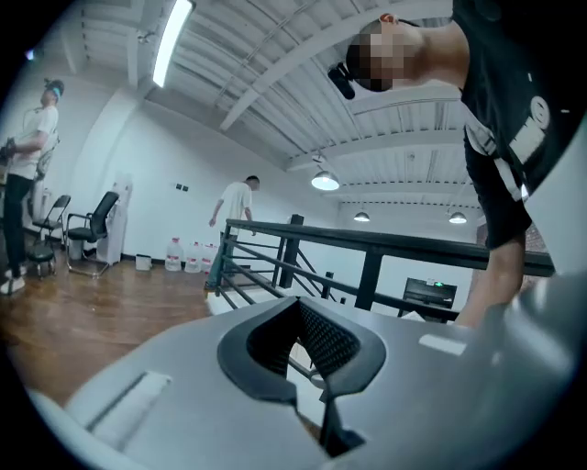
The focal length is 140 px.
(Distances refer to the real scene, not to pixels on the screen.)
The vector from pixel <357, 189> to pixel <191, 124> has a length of 14.1ft.
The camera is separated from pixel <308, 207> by 13.8ft.
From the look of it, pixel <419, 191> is 9.0ft from the camera.
